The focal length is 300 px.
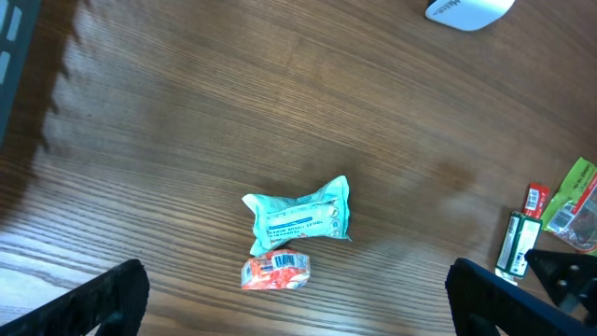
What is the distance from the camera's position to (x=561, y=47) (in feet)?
1.516

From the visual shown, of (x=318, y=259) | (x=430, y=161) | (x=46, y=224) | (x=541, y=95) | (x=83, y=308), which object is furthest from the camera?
(x=541, y=95)

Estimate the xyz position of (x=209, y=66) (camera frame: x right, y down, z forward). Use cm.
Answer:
(-10.0, -11.3, 33.3)

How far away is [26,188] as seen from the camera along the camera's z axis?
302 millimetres

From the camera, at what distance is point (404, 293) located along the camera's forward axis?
437 millimetres

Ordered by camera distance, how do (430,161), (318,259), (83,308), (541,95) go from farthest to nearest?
(541,95) > (430,161) > (318,259) > (83,308)

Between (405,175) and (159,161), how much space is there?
0.310m

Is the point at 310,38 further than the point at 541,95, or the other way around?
the point at 541,95

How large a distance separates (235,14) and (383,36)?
0.606ft

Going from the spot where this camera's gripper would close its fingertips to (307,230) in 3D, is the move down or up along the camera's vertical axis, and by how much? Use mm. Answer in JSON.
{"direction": "down", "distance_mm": 35}

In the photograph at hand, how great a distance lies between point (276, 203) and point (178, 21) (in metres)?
0.221

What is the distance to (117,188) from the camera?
12.72 inches

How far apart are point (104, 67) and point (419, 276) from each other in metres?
0.476

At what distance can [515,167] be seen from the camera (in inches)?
18.30

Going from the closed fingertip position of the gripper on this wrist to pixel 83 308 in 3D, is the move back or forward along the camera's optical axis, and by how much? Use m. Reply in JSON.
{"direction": "back", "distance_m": 0.027}

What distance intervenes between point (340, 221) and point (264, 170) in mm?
109

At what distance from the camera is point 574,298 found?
309 millimetres

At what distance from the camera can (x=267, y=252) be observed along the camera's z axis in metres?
0.343

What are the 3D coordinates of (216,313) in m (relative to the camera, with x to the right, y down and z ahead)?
(-0.102, 0.176, 0.368)

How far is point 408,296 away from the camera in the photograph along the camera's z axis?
44.0 centimetres

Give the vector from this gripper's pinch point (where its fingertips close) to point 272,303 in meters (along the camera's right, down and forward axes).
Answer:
(-0.034, 0.138, 0.290)

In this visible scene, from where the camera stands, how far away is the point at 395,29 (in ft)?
1.266

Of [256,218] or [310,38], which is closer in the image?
[256,218]

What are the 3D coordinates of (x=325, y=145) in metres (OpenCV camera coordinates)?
(0.031, -0.030, 0.379)

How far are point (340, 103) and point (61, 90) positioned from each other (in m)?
0.300

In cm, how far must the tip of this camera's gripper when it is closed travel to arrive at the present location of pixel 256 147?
27.2

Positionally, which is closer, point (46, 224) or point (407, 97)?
point (46, 224)
